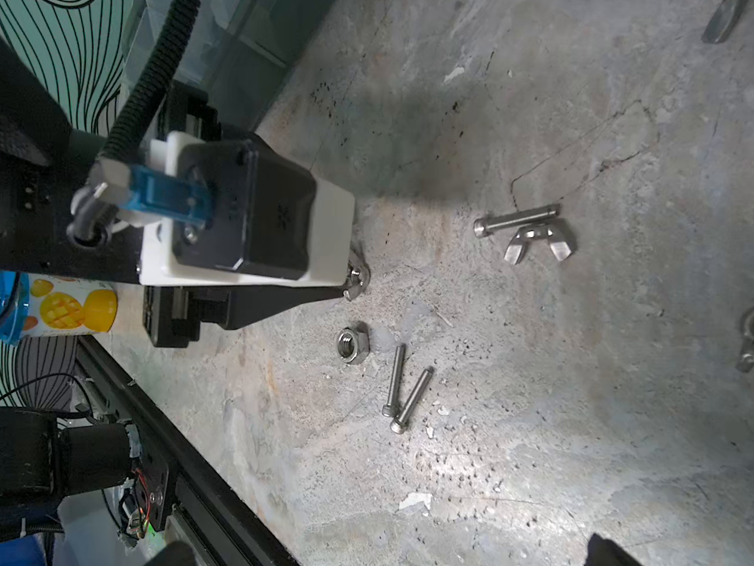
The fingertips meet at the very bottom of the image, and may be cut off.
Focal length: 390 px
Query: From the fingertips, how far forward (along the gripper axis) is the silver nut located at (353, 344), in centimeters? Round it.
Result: 15 centimeters
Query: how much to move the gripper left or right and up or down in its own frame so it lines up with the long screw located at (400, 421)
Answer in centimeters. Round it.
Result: right: 1 centimeter, down: 4 centimeters
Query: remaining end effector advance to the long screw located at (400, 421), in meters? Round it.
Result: 0.10 meters
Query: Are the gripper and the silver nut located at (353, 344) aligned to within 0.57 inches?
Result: no
